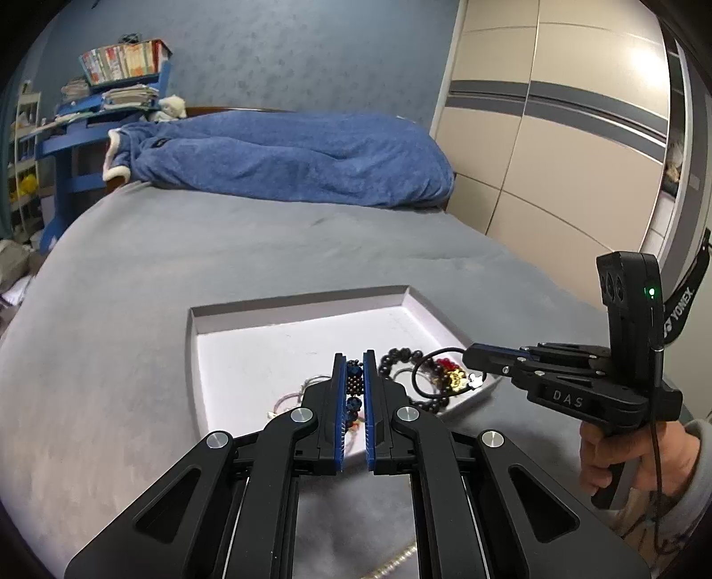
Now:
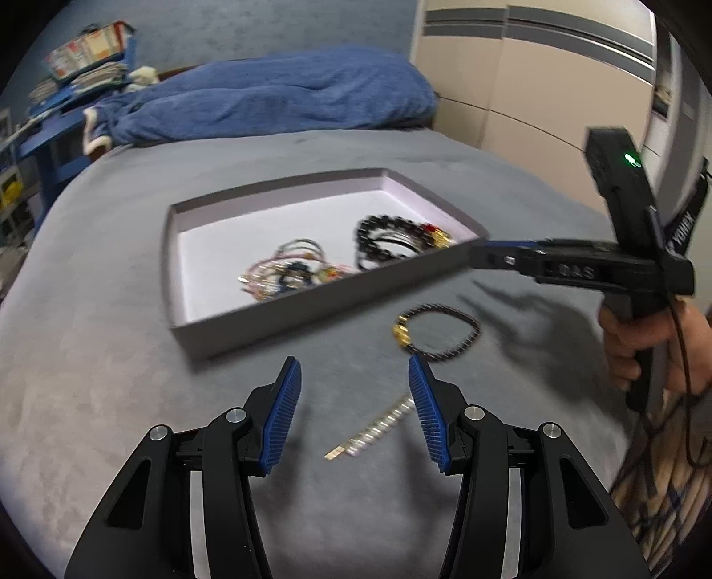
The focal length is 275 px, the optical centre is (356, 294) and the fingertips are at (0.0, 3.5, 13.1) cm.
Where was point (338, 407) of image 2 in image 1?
[360, 548]
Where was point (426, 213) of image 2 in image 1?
[442, 339]
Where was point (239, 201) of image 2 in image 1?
[259, 312]
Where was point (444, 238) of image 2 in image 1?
[461, 379]
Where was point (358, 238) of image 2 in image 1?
[378, 371]
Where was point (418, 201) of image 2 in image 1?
[436, 325]
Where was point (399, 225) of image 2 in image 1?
[420, 362]
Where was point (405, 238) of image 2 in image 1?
[424, 374]
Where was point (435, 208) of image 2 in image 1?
[452, 336]
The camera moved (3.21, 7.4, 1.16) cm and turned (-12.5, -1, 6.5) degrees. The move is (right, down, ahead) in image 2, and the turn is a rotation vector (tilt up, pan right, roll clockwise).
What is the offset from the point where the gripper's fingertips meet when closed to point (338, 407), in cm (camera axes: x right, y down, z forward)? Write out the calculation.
Match in image 1: (360, 548)
Lens distortion: too large to triangulate
Depth ≈ 14.7 cm
Right of the camera ≈ -1.0 cm
Down from the camera ≈ 6.4 cm
From the fingertips = (right, down, depth) − fingertips = (-1.0, 6.4, 14.7) − (0.0, 3.5, 13.1) = (-1.0, 2.9, 1.6) cm
Between the fingers? no
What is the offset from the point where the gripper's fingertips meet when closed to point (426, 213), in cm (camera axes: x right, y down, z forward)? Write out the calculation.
Match in image 1: (442, 339)
Lens distortion: too large to triangulate
Depth ≈ 32.8 cm
Right of the camera ≈ 8.8 cm
Down from the camera ≈ -10.2 cm
From the fingertips = (right, down, depth) − fingertips = (8.8, -10.2, 32.8) − (0.0, 3.5, 13.1) = (8.8, -13.7, 19.7) cm
Between the fingers? no
